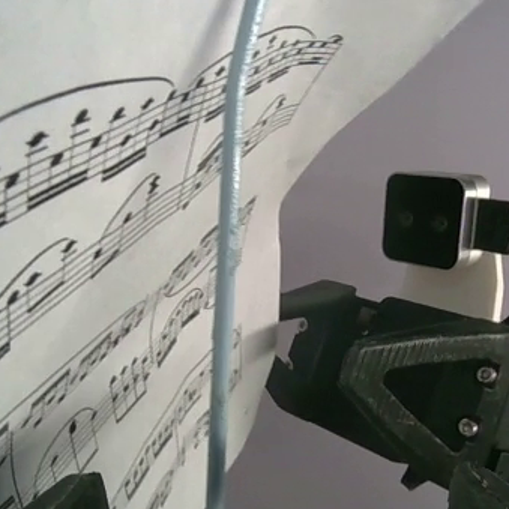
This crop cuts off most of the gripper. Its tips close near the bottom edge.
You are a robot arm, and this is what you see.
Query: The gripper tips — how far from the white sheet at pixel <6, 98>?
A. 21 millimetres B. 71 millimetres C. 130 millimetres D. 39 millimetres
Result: B
